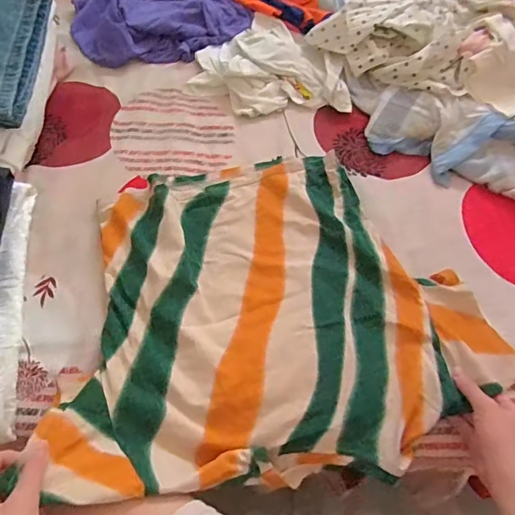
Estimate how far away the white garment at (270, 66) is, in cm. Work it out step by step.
Edges: (231, 39), (350, 112)
Actual span ≈ 28.3 cm
Span in the image = √((350 − 231)² + (112 − 39)²) = 140 px
Focal length ≈ 470 px
Depth = focal length × actual span / span in the image = 470 × 28.3 / 140 = 95.0 cm
